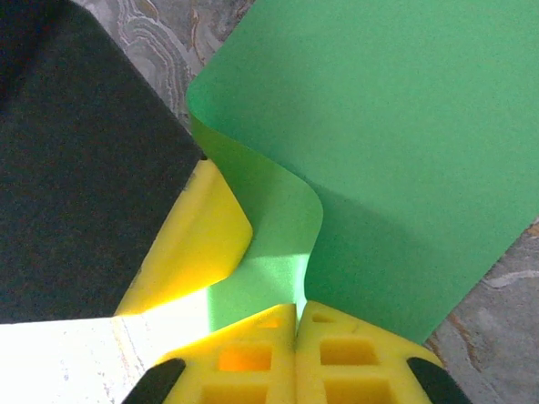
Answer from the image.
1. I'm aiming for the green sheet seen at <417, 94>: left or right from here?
Going by the photo, right.
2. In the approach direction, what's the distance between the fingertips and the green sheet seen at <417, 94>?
About 2.4 centimeters, forward only.
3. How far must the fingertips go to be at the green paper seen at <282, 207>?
Around 3.1 centimeters to the green paper seen at <282, 207>.
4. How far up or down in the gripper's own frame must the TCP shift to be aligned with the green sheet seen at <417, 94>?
The gripper's vertical error to the green sheet seen at <417, 94>, expressed in its own frame, is 5.4 centimeters up.
